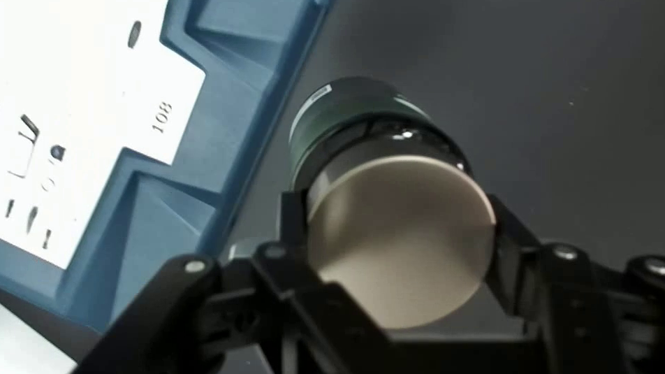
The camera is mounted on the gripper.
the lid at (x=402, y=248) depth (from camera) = 14.9 centimeters
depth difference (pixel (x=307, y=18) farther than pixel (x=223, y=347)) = 18.5 centimeters
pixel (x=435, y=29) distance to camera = 37.7 centimeters
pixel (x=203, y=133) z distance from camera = 31.8 centimeters
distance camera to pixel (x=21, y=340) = 47.9 centimeters
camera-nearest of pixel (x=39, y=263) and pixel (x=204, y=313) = Pixel (x=204, y=313)
